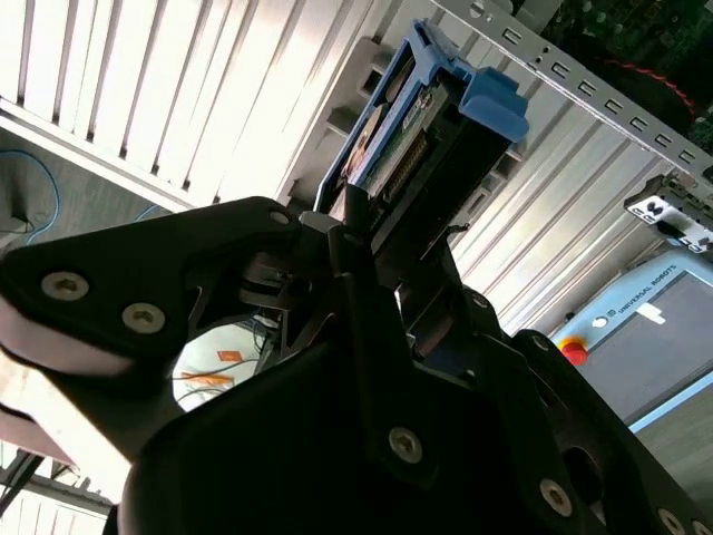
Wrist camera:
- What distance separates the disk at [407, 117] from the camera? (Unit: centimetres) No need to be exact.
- Roughly 15 centimetres
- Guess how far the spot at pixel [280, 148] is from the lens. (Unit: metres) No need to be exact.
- Roughly 0.50 metres
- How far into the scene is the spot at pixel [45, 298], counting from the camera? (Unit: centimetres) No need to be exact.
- Roughly 7 centimetres
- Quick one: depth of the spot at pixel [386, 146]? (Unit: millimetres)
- Roughly 162 millimetres
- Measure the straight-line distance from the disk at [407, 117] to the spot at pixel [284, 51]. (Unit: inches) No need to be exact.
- Roughly 13 inches
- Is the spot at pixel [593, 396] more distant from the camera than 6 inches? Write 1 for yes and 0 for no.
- 0
